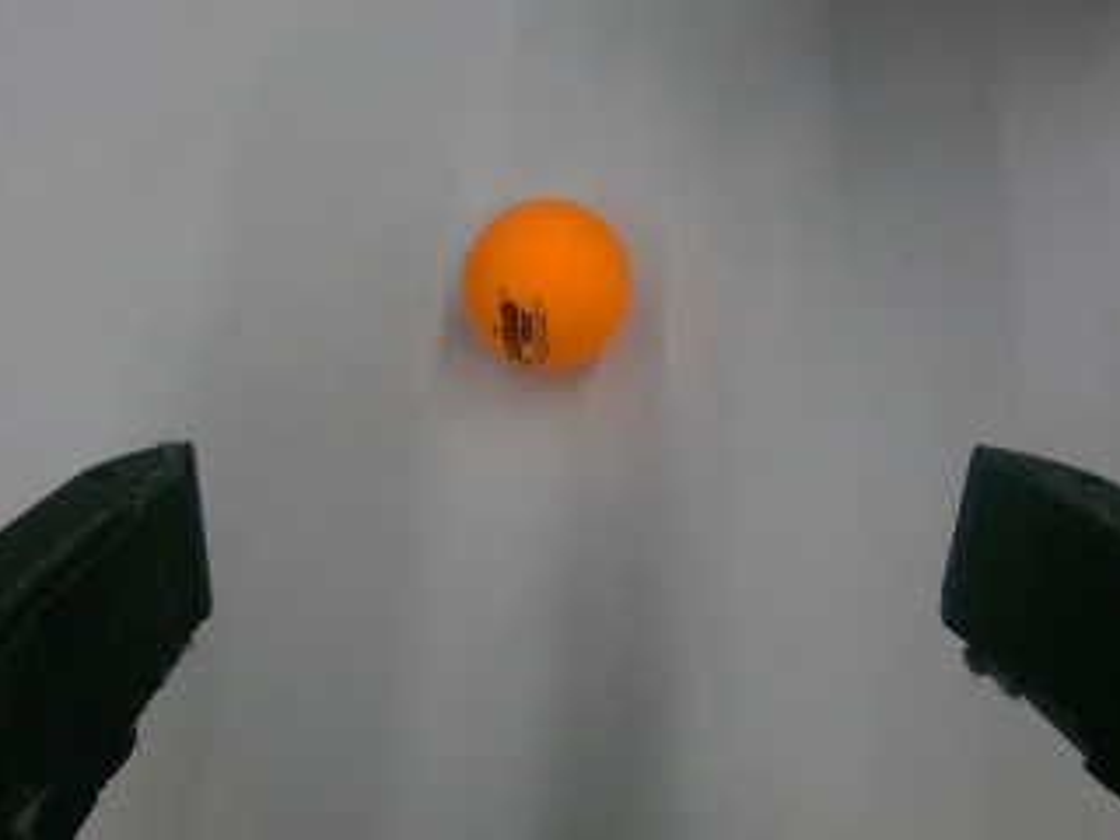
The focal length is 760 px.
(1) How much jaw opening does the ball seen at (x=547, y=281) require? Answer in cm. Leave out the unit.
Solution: 3.8
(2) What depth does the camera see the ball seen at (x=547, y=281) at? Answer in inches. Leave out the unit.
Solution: 6.5
